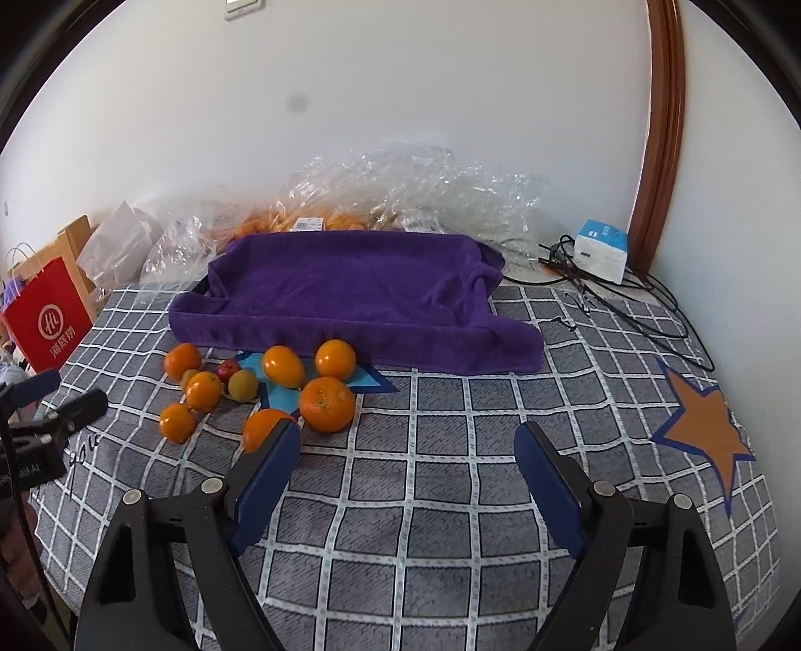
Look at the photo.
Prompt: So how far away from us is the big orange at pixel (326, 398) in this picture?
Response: roughly 0.205 metres

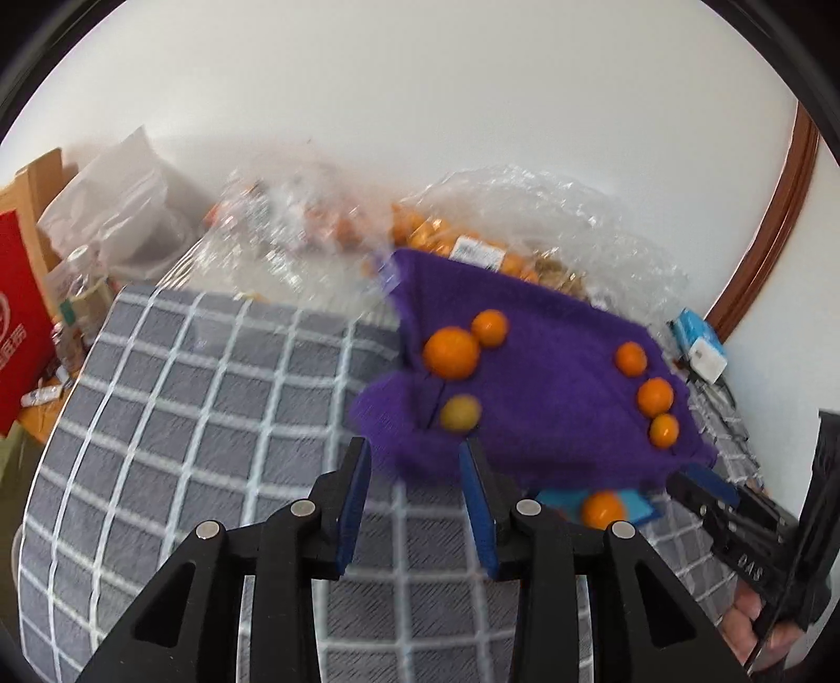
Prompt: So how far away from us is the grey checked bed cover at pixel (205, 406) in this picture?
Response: roughly 0.172 metres

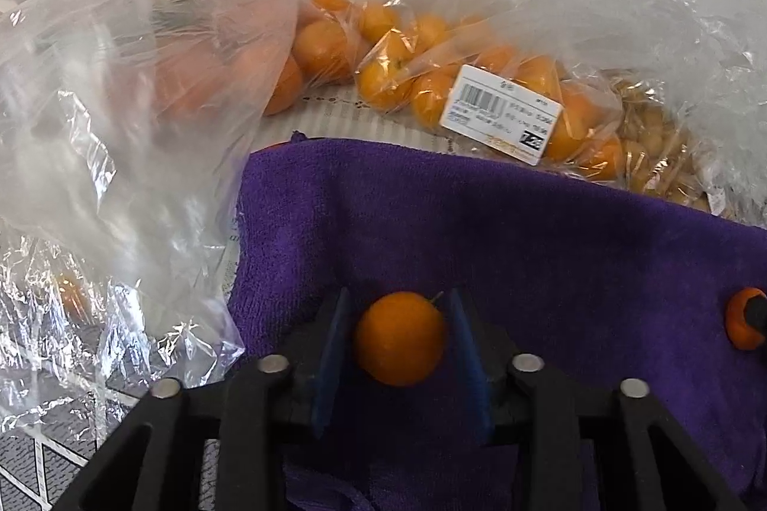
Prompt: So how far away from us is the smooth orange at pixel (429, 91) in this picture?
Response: roughly 0.184 metres

